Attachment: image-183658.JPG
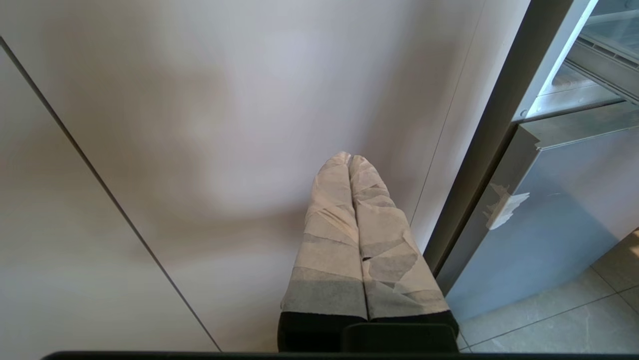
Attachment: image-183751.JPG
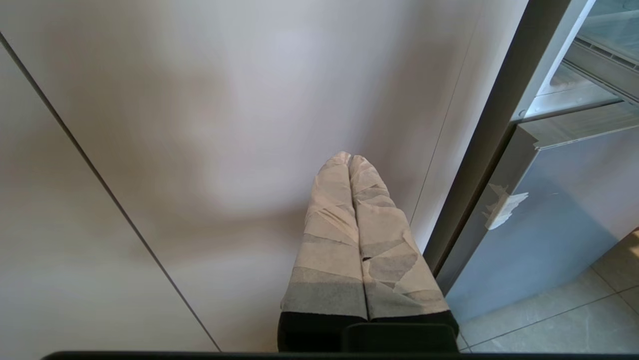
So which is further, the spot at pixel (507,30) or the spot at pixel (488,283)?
The spot at pixel (488,283)
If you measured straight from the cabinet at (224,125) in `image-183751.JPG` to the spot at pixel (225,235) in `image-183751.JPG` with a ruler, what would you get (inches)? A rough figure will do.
8 inches
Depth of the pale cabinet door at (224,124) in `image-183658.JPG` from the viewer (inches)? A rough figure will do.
15 inches
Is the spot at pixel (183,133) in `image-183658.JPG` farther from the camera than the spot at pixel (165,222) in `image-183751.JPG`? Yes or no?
No
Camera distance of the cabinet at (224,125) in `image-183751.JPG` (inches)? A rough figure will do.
15 inches
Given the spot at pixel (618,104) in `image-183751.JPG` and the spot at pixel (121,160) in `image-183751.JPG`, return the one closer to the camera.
The spot at pixel (121,160) in `image-183751.JPG`
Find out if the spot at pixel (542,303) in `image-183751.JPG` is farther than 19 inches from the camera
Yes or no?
Yes
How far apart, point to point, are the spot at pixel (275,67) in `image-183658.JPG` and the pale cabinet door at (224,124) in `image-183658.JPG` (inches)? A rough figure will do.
3 inches
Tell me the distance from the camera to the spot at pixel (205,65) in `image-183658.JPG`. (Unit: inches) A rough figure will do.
13 inches
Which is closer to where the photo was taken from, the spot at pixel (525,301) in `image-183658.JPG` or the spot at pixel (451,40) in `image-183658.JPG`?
The spot at pixel (451,40) in `image-183658.JPG`
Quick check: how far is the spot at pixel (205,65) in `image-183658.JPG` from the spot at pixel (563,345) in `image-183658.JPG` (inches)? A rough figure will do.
53 inches
